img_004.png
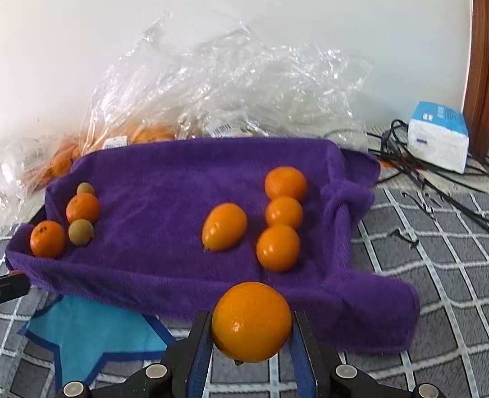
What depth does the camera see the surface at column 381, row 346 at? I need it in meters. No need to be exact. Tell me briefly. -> Close to 0.14 m.
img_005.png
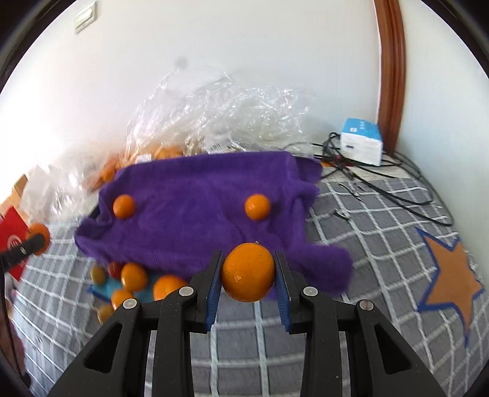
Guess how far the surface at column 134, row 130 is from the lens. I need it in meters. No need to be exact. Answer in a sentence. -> That's 0.37 m.
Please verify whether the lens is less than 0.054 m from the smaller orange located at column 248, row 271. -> no
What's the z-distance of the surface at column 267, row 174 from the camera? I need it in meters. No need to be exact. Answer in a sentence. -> Its depth is about 0.30 m.
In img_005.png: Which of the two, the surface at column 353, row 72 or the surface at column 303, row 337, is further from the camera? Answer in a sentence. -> The surface at column 353, row 72 lies farther out.
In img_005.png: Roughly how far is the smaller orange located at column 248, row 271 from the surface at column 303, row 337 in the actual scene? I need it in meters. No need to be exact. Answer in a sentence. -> They're about 0.10 m apart.
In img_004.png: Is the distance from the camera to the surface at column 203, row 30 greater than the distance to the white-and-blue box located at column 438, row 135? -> yes
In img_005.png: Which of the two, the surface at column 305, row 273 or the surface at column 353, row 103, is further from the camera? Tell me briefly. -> The surface at column 353, row 103.
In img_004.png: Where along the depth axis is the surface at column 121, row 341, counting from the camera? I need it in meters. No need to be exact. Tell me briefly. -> Maybe 0.17 m.
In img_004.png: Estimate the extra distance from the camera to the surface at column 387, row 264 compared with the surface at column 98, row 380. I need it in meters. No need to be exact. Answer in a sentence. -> My estimate is 0.05 m.
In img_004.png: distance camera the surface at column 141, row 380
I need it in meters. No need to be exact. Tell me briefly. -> Close to 0.06 m.
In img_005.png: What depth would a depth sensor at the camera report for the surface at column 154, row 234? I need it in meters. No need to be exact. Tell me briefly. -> Close to 0.23 m.
